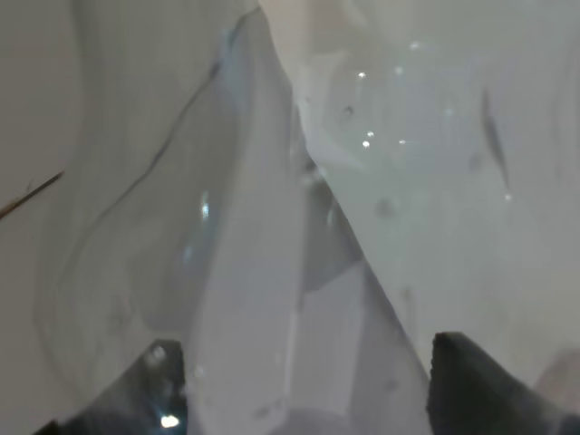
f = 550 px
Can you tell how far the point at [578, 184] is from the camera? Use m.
Maybe 0.191 m.
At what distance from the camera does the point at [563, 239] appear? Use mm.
Around 210 mm.
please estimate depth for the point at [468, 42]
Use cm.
18.9 cm from the camera.
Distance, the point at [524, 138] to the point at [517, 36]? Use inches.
roughly 1.5 in
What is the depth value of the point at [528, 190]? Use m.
Maybe 0.208 m.
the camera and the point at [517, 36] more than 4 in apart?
yes
